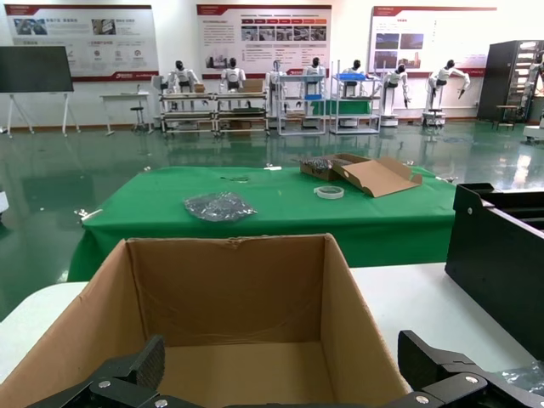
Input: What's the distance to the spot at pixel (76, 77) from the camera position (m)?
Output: Approximately 6.82 m.
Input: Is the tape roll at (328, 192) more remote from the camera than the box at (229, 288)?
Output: Yes.
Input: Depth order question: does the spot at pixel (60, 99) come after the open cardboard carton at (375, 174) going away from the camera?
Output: Yes.
